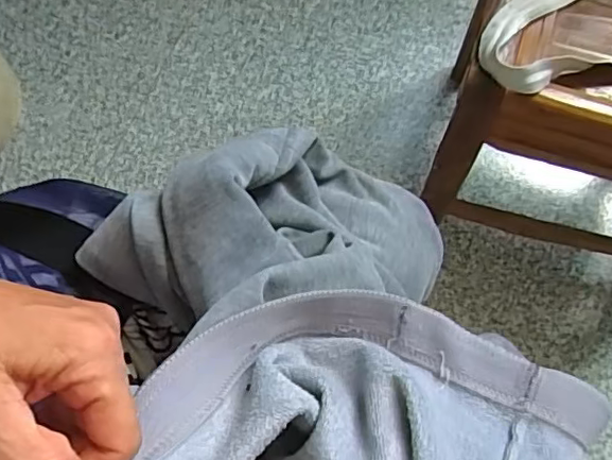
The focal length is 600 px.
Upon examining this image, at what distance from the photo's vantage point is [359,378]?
0.304m

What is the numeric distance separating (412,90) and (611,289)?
0.406m

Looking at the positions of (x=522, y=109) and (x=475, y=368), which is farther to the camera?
(x=522, y=109)

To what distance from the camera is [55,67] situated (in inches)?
36.11

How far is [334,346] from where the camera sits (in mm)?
320

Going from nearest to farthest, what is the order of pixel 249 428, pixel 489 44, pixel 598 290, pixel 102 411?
pixel 102 411
pixel 249 428
pixel 489 44
pixel 598 290

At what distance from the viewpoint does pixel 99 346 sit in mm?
213

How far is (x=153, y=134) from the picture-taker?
881 millimetres

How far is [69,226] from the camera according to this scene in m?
0.372

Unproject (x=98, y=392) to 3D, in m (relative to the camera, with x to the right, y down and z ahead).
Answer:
(-0.074, 0.057, 0.210)

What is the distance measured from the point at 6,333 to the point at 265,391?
0.111 metres

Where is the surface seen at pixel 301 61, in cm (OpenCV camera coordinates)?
(-0.7, -25.9, 93.4)

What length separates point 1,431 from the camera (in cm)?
19.1

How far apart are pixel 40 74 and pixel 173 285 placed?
71.2 centimetres

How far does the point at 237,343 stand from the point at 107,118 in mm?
684

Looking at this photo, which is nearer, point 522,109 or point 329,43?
point 522,109

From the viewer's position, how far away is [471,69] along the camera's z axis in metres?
0.577

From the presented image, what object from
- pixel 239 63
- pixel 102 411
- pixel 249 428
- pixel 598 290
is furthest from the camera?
pixel 239 63

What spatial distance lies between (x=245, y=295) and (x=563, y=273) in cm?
66.3

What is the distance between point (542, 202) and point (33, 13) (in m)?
0.824

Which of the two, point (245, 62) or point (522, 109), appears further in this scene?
point (245, 62)

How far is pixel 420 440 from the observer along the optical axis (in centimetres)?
26.0

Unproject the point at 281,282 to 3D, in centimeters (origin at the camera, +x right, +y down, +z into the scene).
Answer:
(-1.3, 2.8, 31.9)
